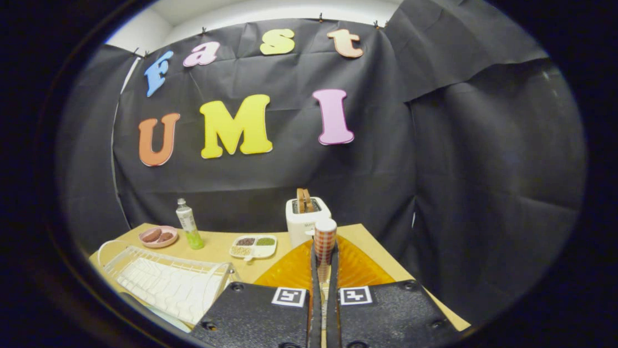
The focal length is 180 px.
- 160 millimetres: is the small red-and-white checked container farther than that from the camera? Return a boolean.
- False
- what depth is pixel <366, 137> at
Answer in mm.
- Roughly 811 millimetres.
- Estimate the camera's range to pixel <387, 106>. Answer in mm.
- Roughly 790 millimetres.
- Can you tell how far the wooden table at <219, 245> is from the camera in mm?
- Roughly 564 millimetres.
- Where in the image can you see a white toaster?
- <305, 217>
